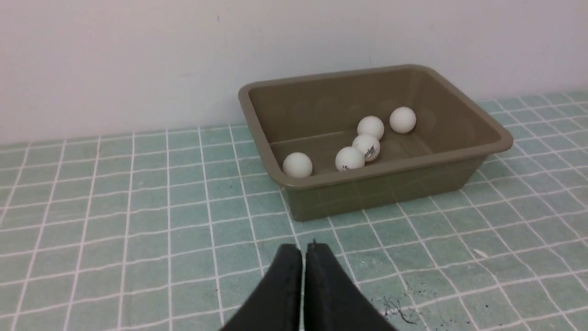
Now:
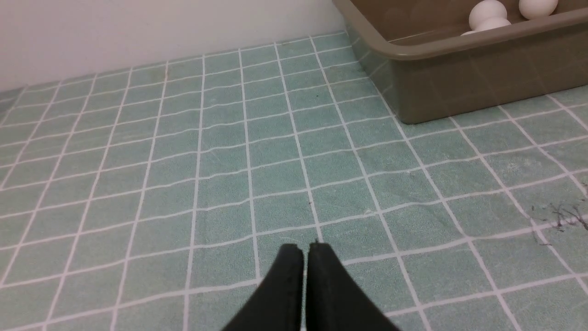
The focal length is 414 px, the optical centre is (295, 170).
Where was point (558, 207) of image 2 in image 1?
[388, 300]
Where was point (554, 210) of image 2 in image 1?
[385, 302]
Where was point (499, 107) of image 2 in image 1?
[363, 211]
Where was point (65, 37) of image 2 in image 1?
[2, 110]
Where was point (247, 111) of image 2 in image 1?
[171, 198]
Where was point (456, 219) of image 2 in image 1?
hidden
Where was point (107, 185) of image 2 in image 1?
[43, 266]
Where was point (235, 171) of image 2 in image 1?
[157, 257]
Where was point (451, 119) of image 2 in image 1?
[328, 219]
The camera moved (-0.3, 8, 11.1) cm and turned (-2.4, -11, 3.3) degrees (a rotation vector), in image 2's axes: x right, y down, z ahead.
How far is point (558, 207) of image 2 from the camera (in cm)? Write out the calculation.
In image 1: (388, 300)
Lens distortion: small
With the camera's turn undone = (388, 300) rotated by (2.4, 11, -3.3) degrees = (482, 281)
Shift in x = 482 - 558 = -76 px
Pixels from centre = 482 - 295 = 187 px
Depth = (focal length * move right - pixels from centre * move ahead) / shift = (414 * (-0.3) - 187 * 11.1) / (-76) = (-124.2 - 2075.7) / (-76) = -2199.9 / (-76) = 28.9 cm
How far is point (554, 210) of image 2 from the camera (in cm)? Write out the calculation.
In image 1: (385, 302)
Lens distortion: small
With the camera's turn undone = (385, 302) rotated by (2.4, 11, -3.3) degrees = (479, 283)
Shift in x = 479 - 554 = -75 px
Pixels from centre = 479 - 295 = 184 px
Depth = (focal length * move right - pixels from centre * move ahead) / shift = (414 * (-0.3) - 184 * 11.1) / (-75) = (-124.2 - 2042.4) / (-75) = -2166.6 / (-75) = 28.9 cm
